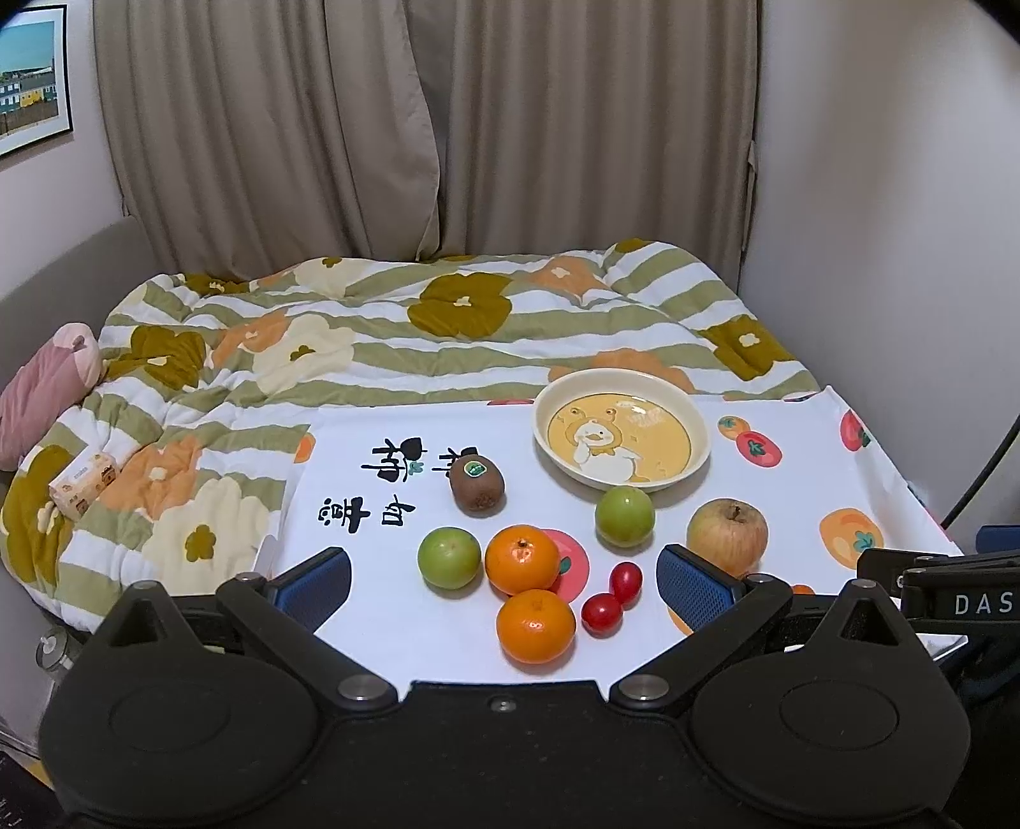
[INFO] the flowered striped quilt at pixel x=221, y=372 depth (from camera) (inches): 38.7
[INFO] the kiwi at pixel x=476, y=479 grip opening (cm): 5.0
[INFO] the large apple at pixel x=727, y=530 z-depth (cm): 35.6
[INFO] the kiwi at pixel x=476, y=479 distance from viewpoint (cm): 44.2
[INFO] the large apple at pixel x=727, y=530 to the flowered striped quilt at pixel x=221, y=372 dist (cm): 108.7
